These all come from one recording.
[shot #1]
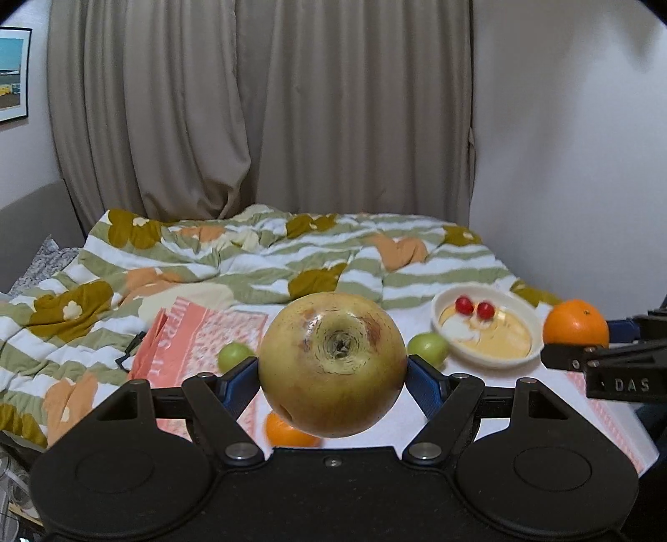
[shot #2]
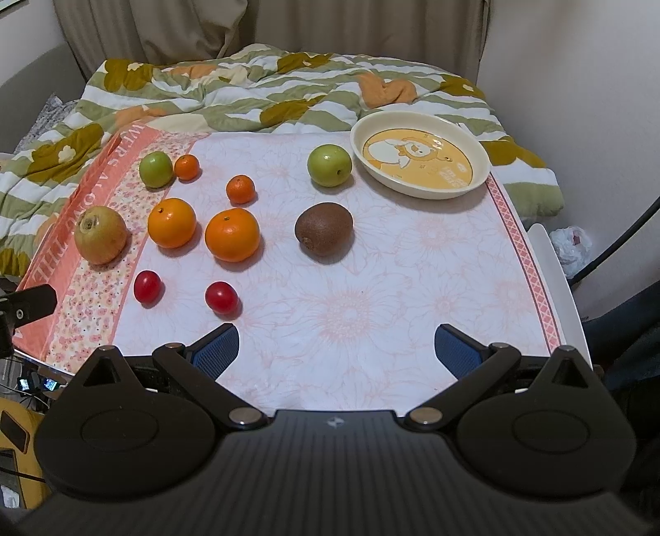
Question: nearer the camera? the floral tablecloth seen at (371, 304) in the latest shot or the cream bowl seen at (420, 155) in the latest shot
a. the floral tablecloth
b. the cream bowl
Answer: a. the floral tablecloth

